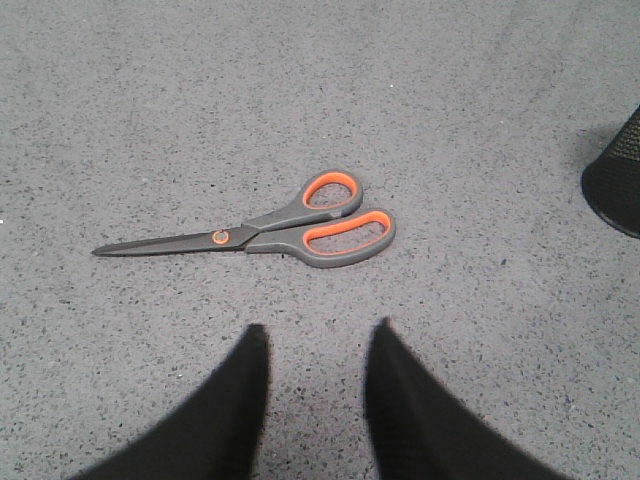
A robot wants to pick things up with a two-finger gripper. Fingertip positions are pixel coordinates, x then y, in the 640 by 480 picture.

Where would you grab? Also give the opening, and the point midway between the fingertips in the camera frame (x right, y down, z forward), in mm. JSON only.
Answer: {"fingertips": [[309, 174], [349, 271]], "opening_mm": 88, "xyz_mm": [5, 0, 351]}

